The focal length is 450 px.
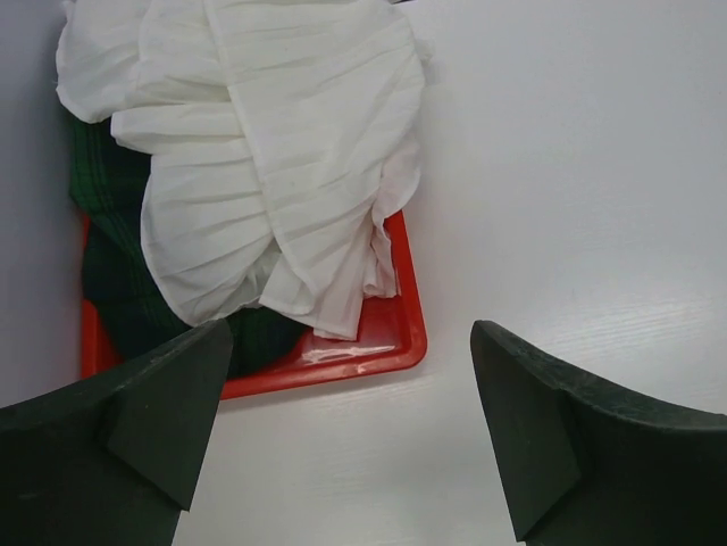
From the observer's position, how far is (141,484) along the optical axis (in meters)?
0.093

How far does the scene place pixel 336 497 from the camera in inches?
15.67

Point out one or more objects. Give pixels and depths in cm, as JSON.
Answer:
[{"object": "white skirt", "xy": [261, 148], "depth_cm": 36.8}, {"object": "green-and-navy plaid skirt", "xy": [114, 262], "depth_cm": 38.8}]

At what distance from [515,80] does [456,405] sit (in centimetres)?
35.5

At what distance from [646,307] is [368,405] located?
0.274 metres

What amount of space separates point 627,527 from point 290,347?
0.378m

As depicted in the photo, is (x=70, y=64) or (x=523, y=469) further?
(x=70, y=64)

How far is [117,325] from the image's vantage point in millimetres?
395

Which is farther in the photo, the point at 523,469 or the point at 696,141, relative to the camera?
the point at 696,141

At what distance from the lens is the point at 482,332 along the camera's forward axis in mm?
143

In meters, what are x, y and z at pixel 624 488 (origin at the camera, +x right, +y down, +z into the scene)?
(0.038, 0.030, 0.064)

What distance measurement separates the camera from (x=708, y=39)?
0.473 metres

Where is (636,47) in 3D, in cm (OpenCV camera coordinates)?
(29.6, -25.4, 48.1)

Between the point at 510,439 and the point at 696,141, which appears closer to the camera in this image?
the point at 510,439

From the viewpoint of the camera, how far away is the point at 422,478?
0.394 meters

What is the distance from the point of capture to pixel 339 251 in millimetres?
393

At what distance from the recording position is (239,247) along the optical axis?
0.377 meters

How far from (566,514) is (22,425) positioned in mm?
93
